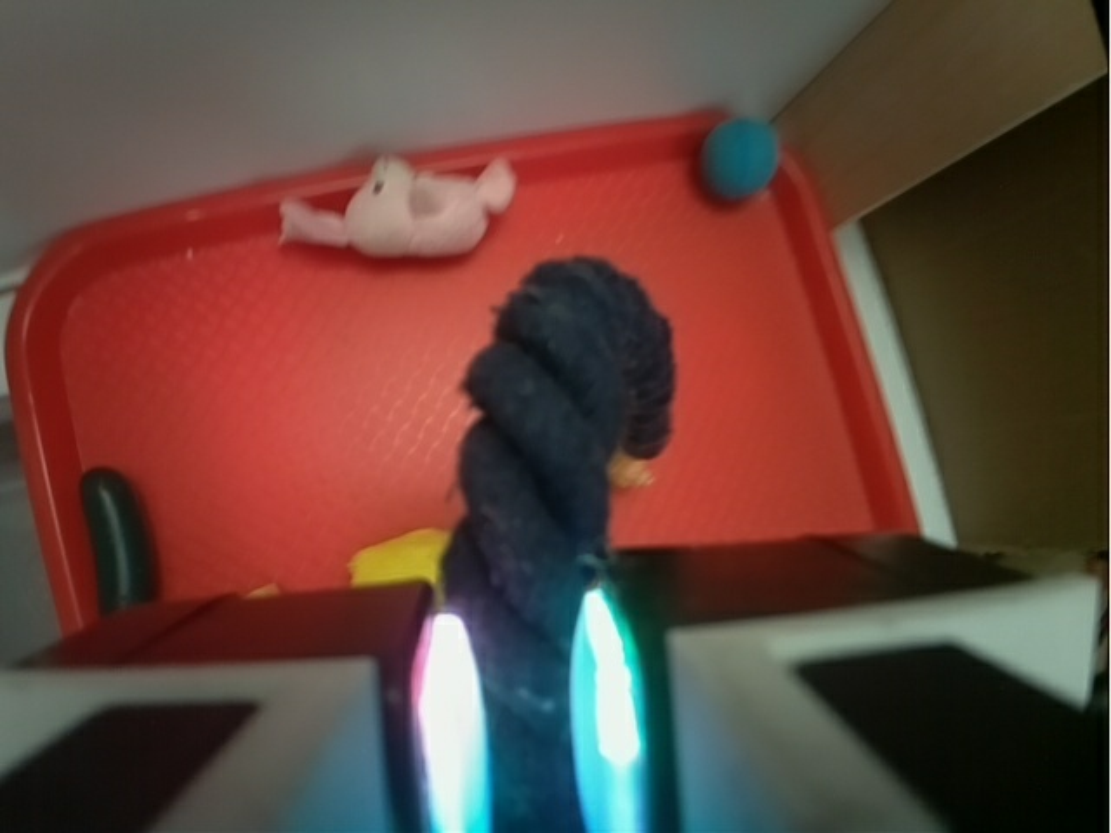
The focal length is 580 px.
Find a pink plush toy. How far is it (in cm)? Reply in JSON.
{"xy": [407, 212], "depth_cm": 24.3}
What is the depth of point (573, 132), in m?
0.281
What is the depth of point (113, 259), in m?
0.246
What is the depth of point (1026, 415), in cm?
27.4
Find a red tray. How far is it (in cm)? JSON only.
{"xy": [268, 386], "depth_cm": 25.5}
